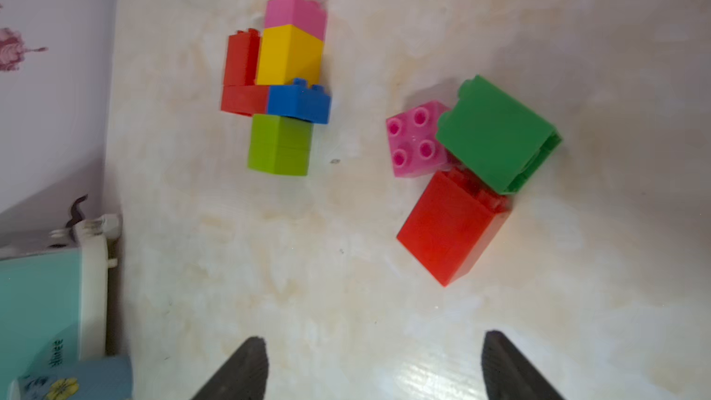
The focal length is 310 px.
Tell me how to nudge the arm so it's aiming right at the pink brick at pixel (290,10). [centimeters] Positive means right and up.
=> -5.8, 8.5
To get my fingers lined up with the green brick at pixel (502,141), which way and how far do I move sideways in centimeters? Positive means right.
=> 5.1
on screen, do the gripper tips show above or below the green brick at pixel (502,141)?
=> below
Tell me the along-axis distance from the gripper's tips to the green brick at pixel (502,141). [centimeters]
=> 5.9
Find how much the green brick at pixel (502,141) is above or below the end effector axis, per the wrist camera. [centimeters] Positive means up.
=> 4.2
